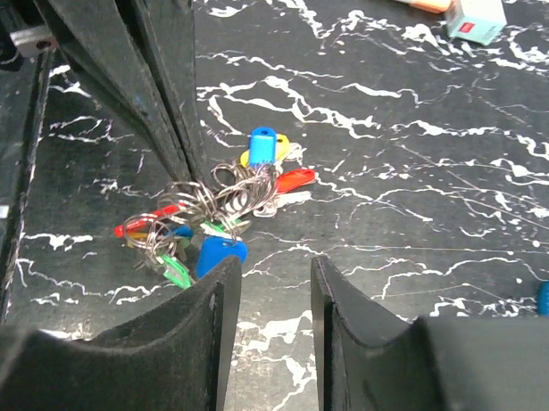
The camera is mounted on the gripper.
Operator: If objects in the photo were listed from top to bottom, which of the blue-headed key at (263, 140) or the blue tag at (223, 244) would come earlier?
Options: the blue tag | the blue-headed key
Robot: the blue-headed key
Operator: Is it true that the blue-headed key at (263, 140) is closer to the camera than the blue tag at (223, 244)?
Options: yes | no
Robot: no
